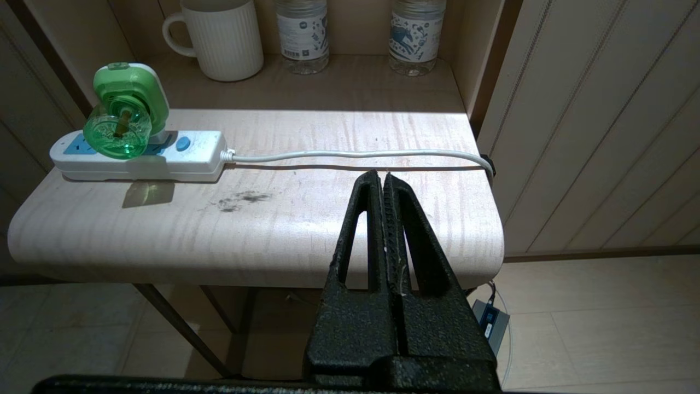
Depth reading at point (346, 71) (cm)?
Somewhere near 51.6 cm.
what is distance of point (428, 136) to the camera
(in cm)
Roughly 41.8 cm.
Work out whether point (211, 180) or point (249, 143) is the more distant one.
Point (249, 143), I'd say.
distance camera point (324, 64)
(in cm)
The camera is 51.1 cm from point (324, 64).
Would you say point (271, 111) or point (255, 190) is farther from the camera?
Farther: point (271, 111)
